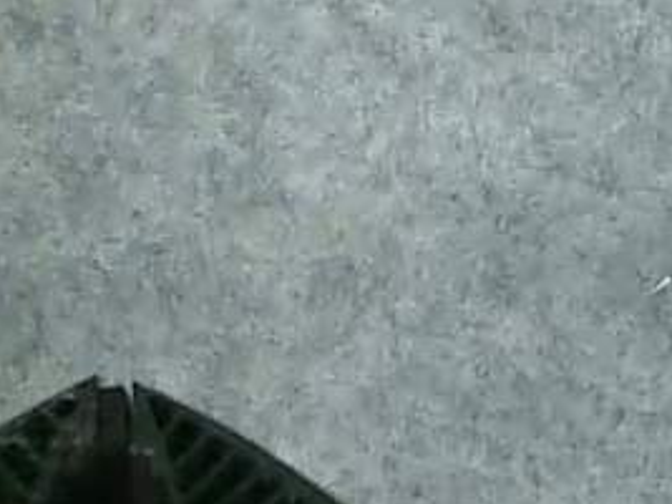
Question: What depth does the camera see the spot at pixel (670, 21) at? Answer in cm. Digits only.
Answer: 25.1

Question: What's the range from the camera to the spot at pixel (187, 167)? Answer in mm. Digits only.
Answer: 263

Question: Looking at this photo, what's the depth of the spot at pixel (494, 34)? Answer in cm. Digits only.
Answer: 25.5

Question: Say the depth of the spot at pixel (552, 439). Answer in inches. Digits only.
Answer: 10.1

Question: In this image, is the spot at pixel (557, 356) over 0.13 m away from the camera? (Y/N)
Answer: Y

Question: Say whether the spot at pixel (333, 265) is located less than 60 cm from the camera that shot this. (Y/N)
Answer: Y

